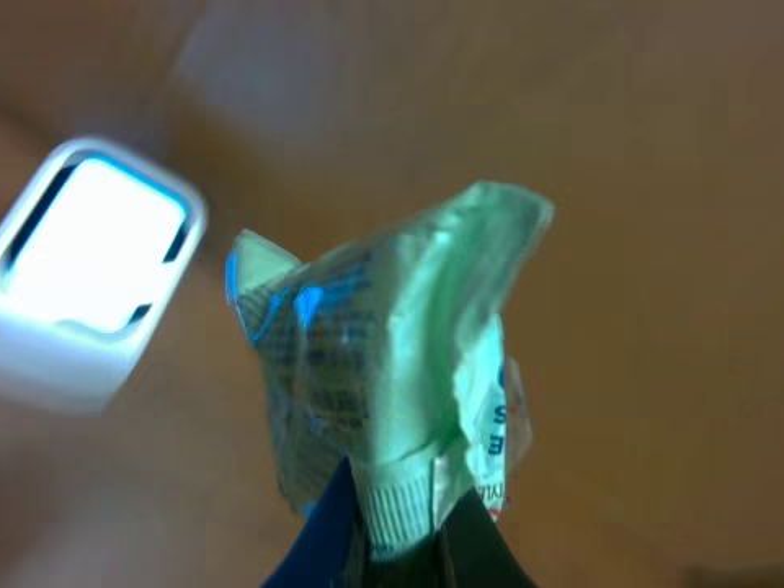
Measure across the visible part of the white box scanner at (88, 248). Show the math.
Actual size ≈ 17.0 cm
Edges: (6, 396), (140, 156)
Apparent size = √((140 - 6)² + (396 - 156)²) = 275 px
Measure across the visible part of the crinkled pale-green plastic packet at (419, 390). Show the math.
Actual size ≈ 4.1 cm
Edges: (386, 233), (446, 517)
Apparent size = √((446 - 386)² + (517 - 233)²) = 290 px
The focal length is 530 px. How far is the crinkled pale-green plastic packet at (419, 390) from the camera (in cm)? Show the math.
Distance from the camera = focal length × actual size / apparent size = 530 × 4.1 / 290 = 7.5 cm
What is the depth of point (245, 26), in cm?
27.9
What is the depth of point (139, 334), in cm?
28.8
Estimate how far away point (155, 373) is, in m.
0.354
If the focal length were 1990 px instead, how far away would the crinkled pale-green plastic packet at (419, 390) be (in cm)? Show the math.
Distance from the camera = focal length × actual size / apparent size = 1990 × 4.1 / 290 = 28.1 cm
